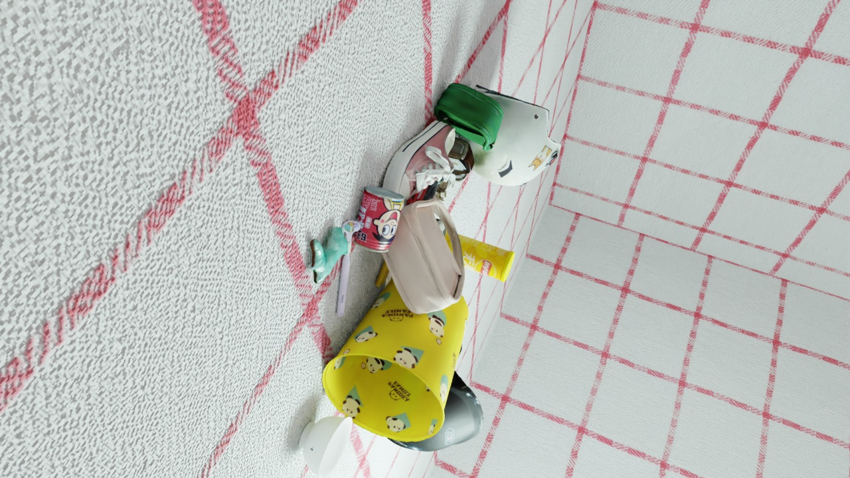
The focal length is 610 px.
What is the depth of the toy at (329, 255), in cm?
89.7
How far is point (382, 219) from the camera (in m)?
0.96
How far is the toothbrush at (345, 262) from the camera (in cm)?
100.1
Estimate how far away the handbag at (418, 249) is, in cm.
113.1
